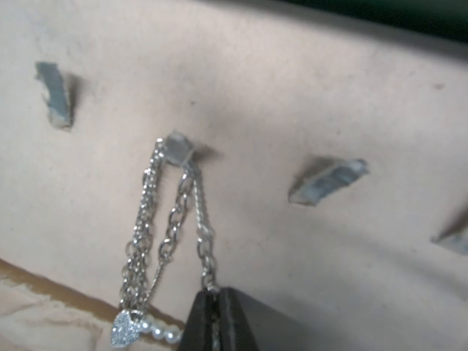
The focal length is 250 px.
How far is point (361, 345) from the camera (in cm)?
8.5
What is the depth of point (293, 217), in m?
0.075
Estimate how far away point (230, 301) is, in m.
0.083
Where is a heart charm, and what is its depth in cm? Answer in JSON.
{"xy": [125, 327], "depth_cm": 10.2}
